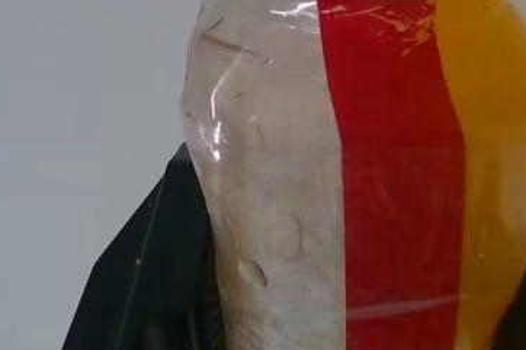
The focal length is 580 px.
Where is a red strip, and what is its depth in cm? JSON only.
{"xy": [393, 269], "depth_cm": 6.3}
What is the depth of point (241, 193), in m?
0.064
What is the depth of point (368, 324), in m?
0.066
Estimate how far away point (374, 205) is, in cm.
6.1
